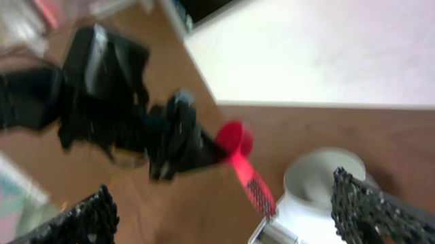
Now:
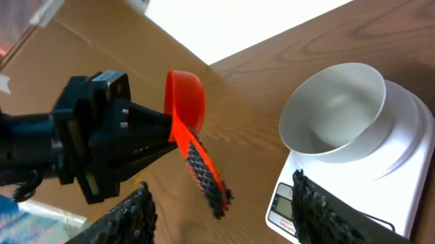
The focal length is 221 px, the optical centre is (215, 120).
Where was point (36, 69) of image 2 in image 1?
hidden
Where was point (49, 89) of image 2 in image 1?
hidden
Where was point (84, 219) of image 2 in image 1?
[46, 200]
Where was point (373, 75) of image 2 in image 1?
[357, 166]
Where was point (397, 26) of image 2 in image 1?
[377, 138]
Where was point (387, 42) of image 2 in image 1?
[367, 146]
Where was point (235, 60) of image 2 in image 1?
[244, 111]
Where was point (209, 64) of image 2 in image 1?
[217, 103]
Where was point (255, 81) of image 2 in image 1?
[260, 135]
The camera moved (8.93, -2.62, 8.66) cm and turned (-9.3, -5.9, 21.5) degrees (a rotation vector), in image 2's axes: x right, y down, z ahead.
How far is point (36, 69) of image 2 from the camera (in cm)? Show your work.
Same point in image 1: hidden, so can't triangulate
Depth ~ 75.5 cm
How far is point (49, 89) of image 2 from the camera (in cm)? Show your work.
Same point in image 1: hidden, so can't triangulate
Depth ~ 77.4 cm
